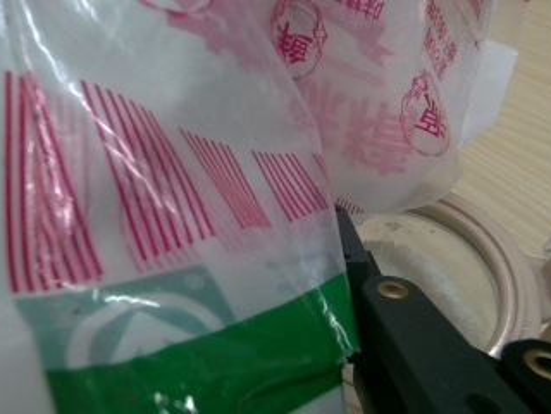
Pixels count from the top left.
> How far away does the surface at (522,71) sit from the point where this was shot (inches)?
It's about 12.2 inches away.
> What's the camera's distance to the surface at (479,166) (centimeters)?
25.5 centimeters, roughly.
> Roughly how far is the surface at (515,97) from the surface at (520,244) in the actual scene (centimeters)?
About 14.0 centimeters.
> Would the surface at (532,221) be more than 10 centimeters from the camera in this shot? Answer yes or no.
yes
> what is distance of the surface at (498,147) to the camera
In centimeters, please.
Roughly 26.3 centimeters.
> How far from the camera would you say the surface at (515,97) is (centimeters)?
The depth is 29.2 centimeters.
